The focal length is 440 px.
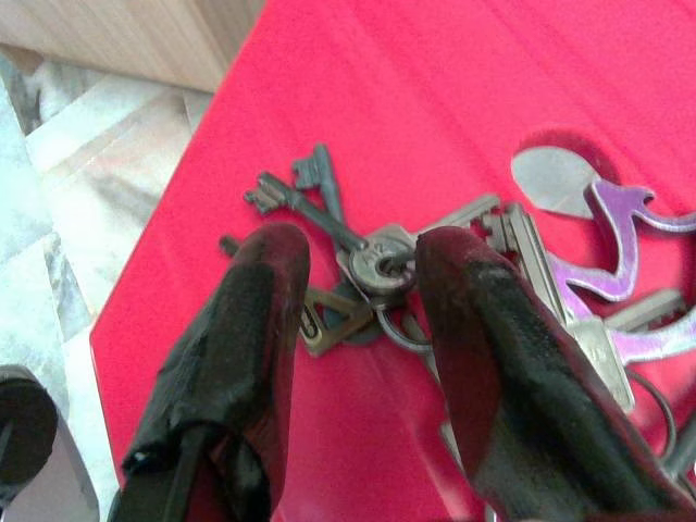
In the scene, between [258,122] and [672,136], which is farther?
[258,122]

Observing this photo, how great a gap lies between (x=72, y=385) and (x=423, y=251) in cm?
68.6

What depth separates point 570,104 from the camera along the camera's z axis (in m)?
0.14

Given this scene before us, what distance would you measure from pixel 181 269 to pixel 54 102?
91.9 centimetres

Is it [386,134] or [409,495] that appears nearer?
[409,495]

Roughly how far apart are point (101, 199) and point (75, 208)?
0.05m

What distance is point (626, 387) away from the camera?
94 mm

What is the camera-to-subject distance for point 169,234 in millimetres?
152

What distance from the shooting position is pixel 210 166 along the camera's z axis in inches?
6.29

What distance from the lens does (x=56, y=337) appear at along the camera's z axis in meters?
0.66

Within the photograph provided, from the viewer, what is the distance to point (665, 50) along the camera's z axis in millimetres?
138

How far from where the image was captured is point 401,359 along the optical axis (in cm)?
11.7

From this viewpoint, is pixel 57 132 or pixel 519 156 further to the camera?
pixel 57 132

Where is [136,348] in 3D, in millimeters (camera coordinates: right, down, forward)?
(-67, 31, 140)

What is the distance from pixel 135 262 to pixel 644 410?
154 mm

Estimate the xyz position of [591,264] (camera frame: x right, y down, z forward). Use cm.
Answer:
(6.6, 0.4, 11.9)

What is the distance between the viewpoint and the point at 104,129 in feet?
2.63
